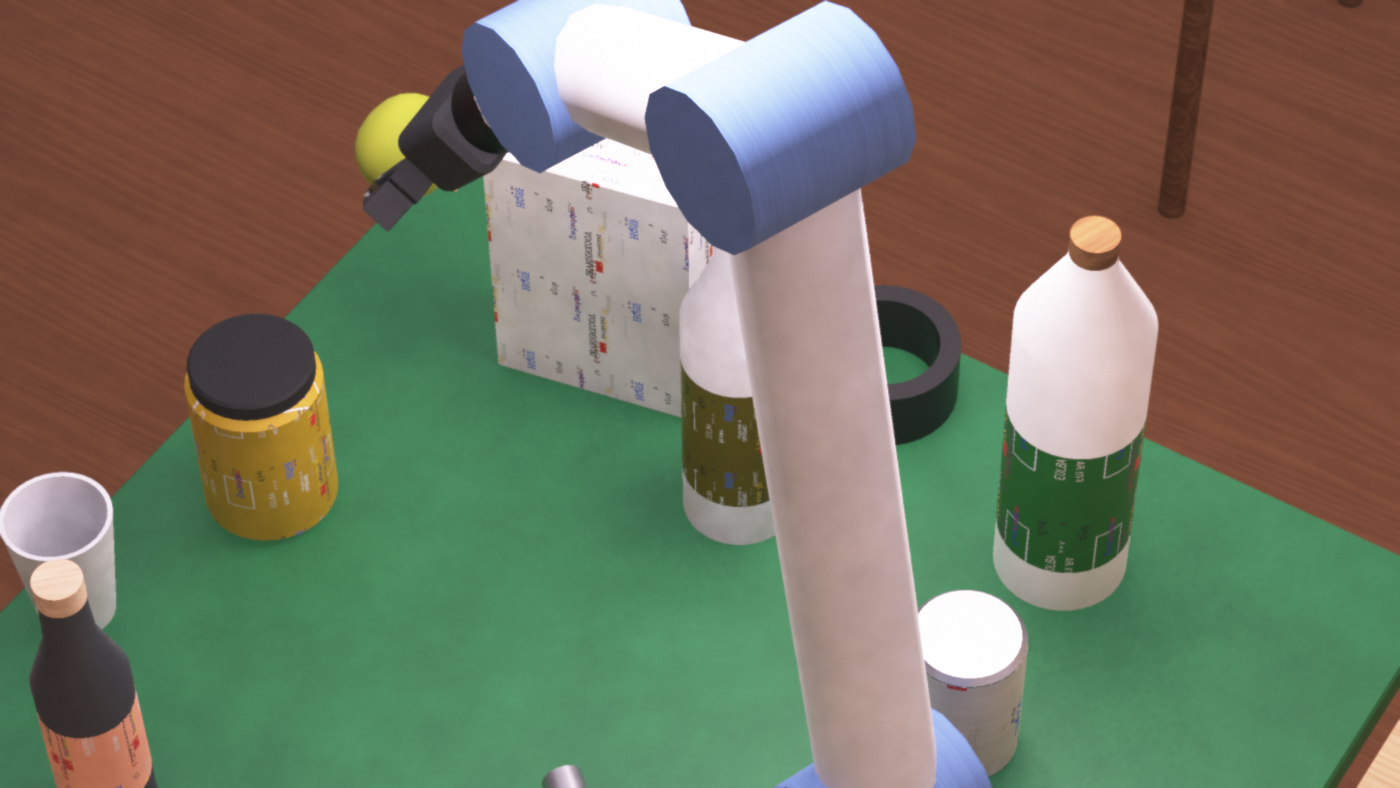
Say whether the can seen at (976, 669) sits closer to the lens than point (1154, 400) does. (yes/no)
yes
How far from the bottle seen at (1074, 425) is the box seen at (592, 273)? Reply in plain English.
The real-world distance between the box seen at (592, 273) and the bottle seen at (1074, 425) is approximately 36 centimetres.
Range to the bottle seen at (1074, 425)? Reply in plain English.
From where the picture was taken, the bottle seen at (1074, 425) is about 213 centimetres away.
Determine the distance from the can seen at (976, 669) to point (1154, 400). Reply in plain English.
Between the can seen at (976, 669) and point (1154, 400), the distance is 131 centimetres.
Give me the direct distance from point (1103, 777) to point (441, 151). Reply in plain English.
A straight line from point (1103, 777) to point (441, 151) would be 58 centimetres long.
